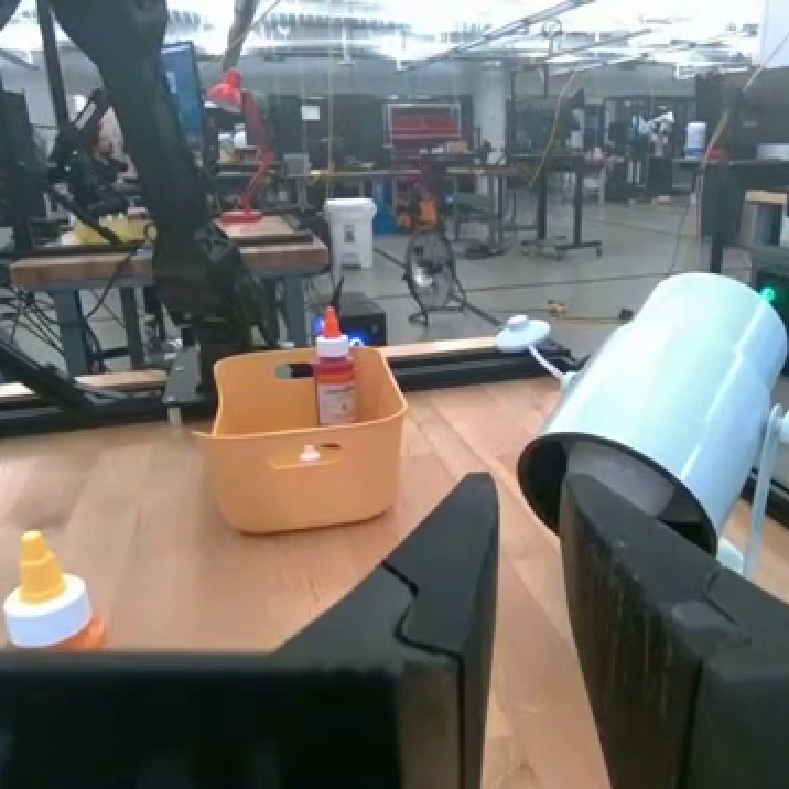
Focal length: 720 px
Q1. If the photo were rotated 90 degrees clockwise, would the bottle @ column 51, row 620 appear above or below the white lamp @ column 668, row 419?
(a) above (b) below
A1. (a)

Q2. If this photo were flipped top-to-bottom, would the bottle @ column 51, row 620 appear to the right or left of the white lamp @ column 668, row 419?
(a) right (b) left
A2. (b)

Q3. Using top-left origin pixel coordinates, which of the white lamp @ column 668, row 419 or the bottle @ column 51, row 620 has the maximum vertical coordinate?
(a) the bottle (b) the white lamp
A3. (a)

